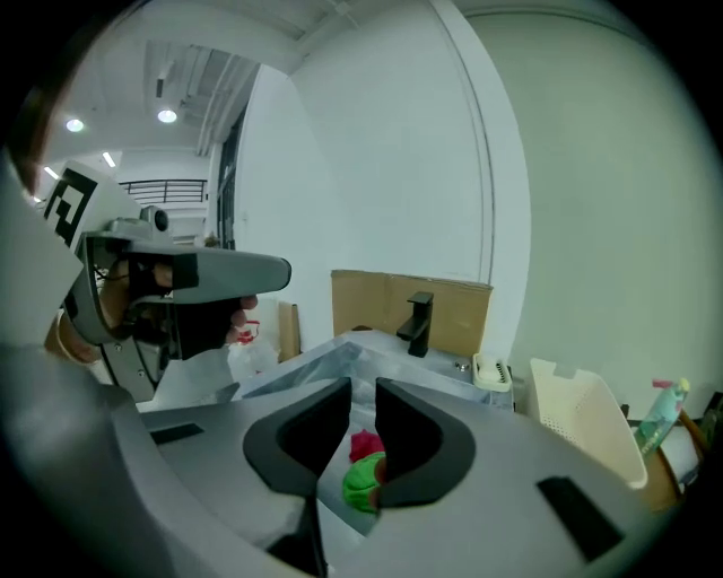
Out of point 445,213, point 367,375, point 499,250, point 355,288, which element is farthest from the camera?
point 355,288

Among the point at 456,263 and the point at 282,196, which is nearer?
the point at 456,263

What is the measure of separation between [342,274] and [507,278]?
23.11 inches

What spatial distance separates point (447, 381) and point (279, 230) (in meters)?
1.20

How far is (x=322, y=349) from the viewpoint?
0.48 m

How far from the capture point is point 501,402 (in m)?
0.25

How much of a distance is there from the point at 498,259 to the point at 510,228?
0.08m

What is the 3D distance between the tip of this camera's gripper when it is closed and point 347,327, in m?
0.66

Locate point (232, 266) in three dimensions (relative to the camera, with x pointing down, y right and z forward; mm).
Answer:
(-16, -81, 90)

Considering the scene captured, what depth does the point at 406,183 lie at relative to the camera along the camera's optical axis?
0.51m

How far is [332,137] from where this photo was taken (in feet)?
2.13

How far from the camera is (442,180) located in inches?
17.20

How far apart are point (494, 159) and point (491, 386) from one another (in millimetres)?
564

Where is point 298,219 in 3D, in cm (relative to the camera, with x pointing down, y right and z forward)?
(-41.4, -36.0, 88.8)

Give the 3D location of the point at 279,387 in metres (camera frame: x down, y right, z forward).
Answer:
(0.227, -0.197, 0.350)

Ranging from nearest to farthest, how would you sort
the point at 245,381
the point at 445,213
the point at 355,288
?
the point at 245,381
the point at 445,213
the point at 355,288

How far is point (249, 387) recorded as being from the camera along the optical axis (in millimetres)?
304

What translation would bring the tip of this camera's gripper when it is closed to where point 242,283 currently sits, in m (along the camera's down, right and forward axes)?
(-0.059, -0.071, -0.009)

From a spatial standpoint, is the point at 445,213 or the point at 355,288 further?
the point at 355,288

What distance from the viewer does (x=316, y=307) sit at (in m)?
0.90

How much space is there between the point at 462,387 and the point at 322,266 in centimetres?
73.9

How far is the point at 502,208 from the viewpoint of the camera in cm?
33.6

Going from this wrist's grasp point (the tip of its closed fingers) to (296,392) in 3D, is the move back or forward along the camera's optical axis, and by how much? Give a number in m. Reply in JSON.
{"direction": "back", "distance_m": 0.031}

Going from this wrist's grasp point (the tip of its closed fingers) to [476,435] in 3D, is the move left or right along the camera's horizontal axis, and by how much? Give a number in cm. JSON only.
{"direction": "right", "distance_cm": 4.7}

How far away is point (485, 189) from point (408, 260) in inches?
12.47

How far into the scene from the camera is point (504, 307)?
37.5 cm
